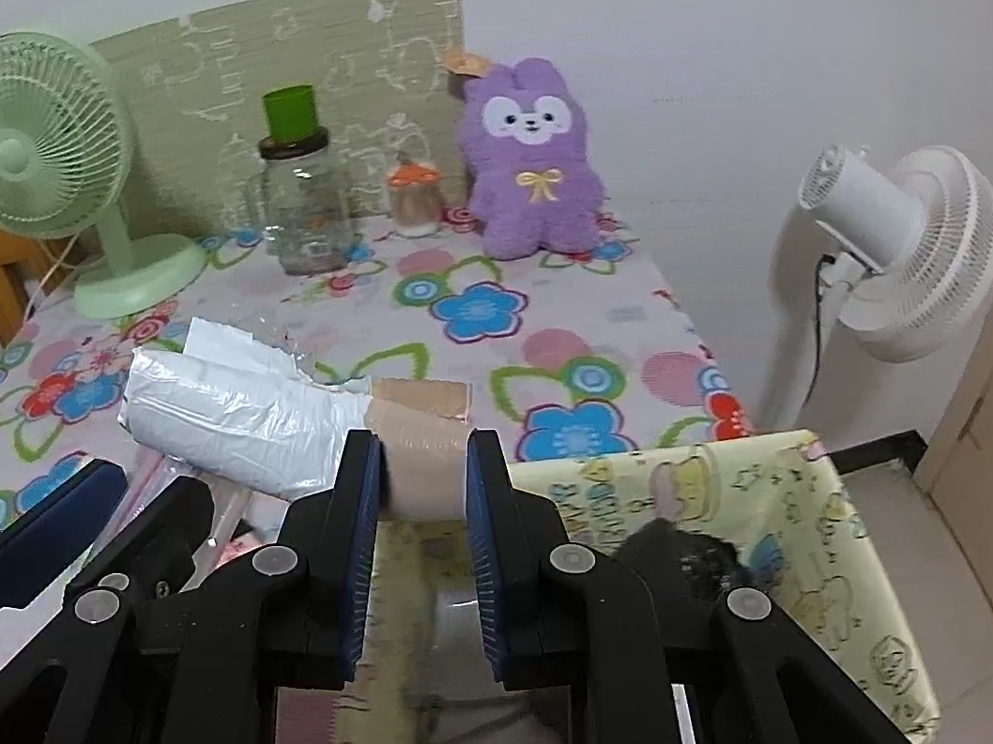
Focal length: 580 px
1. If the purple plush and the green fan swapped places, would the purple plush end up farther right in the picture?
No.
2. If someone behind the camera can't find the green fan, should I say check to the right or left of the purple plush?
Left.
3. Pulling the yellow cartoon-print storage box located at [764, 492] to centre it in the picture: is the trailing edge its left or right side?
Right.
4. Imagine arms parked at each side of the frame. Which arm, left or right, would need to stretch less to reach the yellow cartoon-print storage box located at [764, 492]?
Right.
